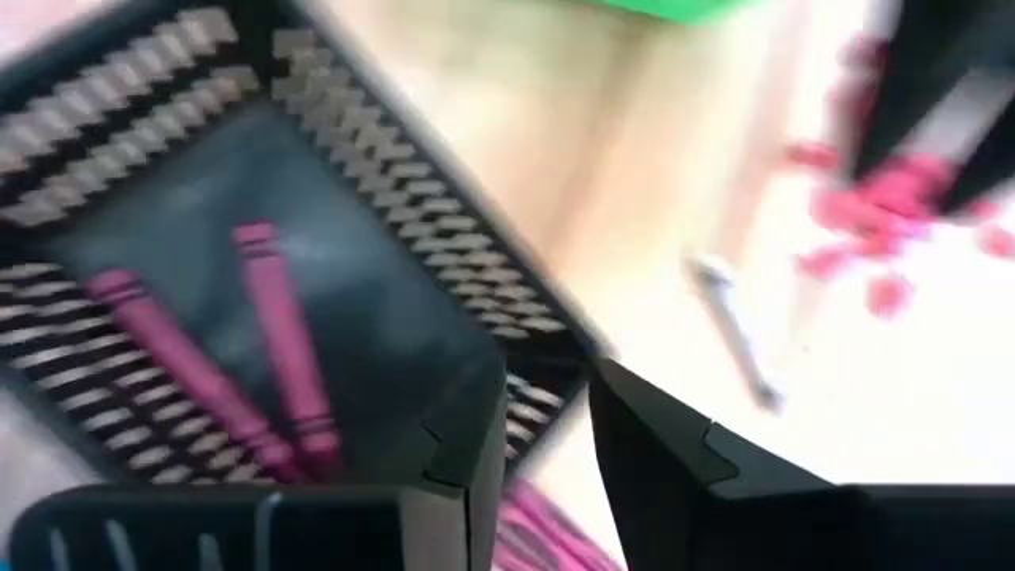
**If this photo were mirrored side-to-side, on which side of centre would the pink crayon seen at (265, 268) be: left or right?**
right

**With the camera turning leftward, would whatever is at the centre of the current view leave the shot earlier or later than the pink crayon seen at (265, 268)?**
earlier

